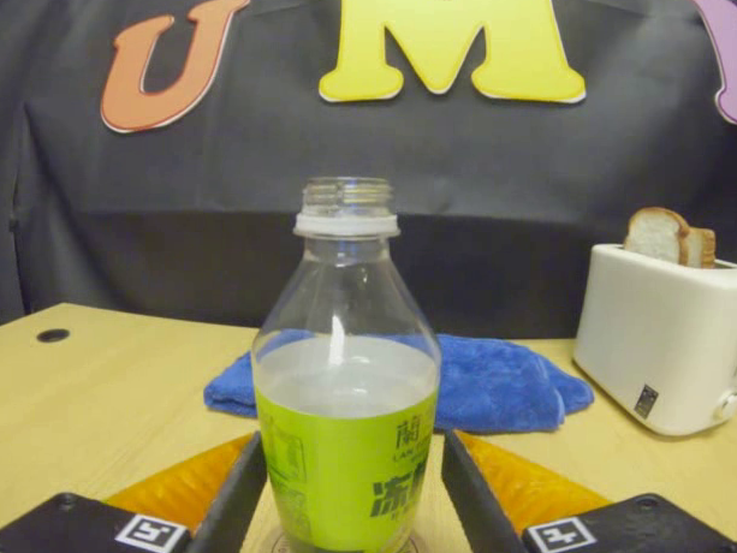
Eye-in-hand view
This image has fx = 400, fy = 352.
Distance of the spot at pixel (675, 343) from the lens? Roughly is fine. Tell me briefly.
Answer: Close to 24 centimetres.
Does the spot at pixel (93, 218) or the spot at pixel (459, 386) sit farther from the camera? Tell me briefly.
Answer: The spot at pixel (93, 218) is deeper.
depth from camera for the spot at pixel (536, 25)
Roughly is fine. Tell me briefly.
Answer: 38 centimetres from the camera.
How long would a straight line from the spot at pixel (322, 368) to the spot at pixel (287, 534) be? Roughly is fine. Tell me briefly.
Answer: Somewhere around 10 centimetres.
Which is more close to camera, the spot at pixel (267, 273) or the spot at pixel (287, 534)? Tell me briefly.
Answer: The spot at pixel (287, 534) is closest.
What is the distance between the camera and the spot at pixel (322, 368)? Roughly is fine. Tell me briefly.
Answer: About 10 centimetres from the camera.
